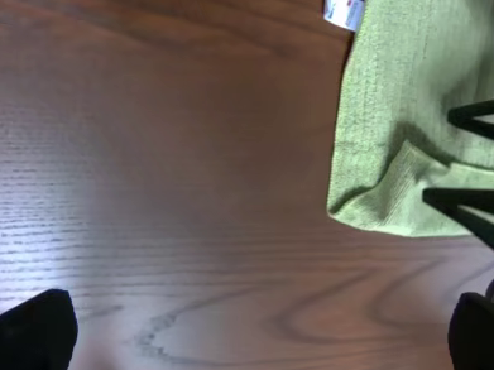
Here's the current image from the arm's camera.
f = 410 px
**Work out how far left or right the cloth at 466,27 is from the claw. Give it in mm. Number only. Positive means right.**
176

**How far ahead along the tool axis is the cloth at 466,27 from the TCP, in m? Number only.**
0.290

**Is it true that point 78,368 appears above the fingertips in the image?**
no

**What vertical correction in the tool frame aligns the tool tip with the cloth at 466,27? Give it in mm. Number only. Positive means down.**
-27

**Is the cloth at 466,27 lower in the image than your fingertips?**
no

